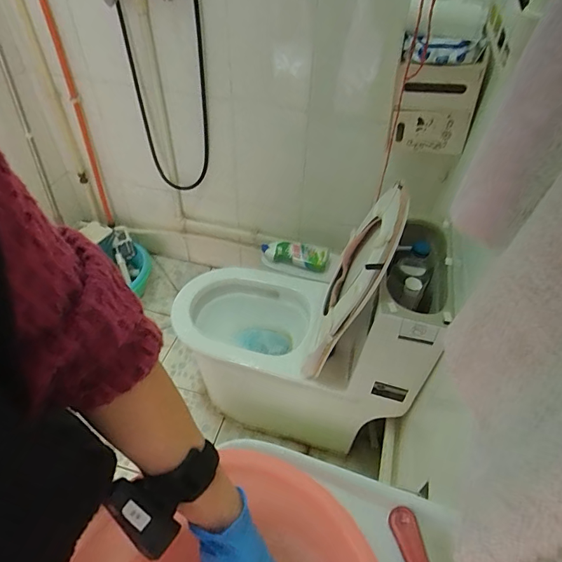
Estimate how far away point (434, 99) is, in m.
1.053
